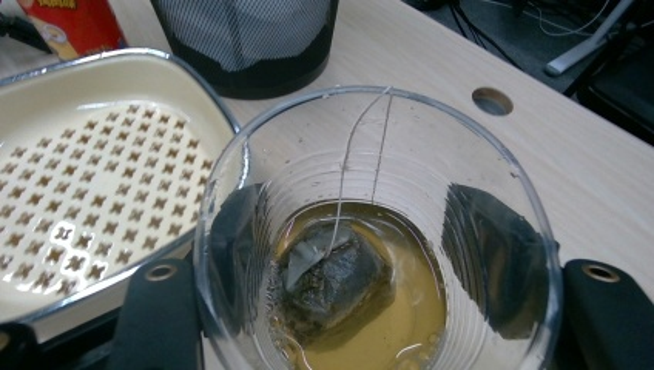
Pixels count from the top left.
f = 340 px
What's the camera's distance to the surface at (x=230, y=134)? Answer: 17.3 centimeters.
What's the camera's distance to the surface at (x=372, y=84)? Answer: 39.7 centimeters.
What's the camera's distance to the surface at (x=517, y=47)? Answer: 158.7 centimeters.
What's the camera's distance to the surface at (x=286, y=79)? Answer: 36.1 centimeters.
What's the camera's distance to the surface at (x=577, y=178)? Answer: 34.5 centimeters.
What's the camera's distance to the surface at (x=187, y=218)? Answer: 17.2 centimeters.
